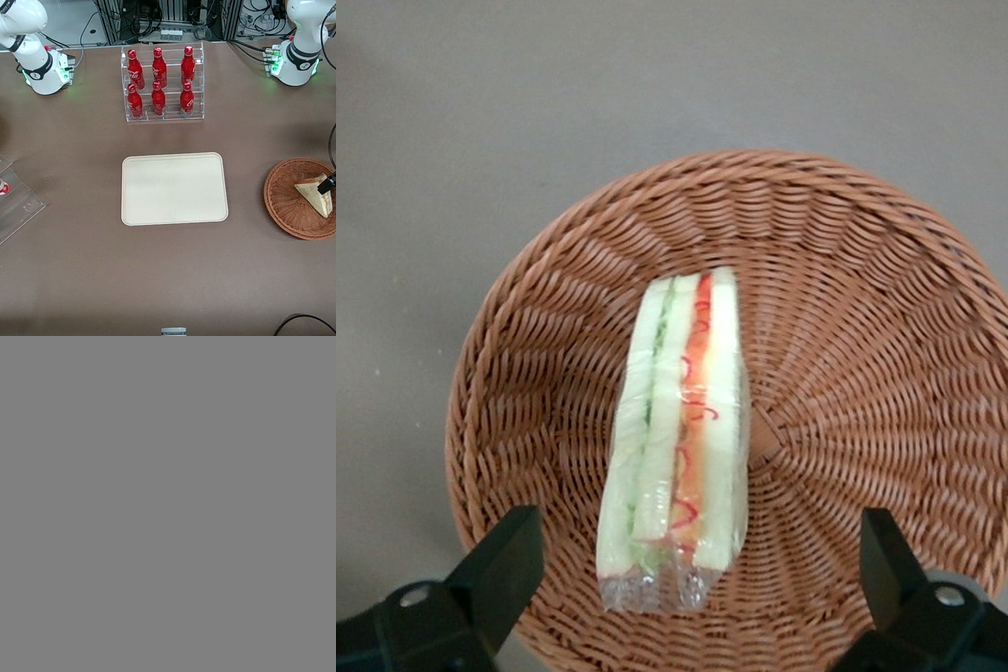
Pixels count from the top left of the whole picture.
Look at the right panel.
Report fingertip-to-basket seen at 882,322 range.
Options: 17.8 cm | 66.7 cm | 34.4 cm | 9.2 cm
17.8 cm
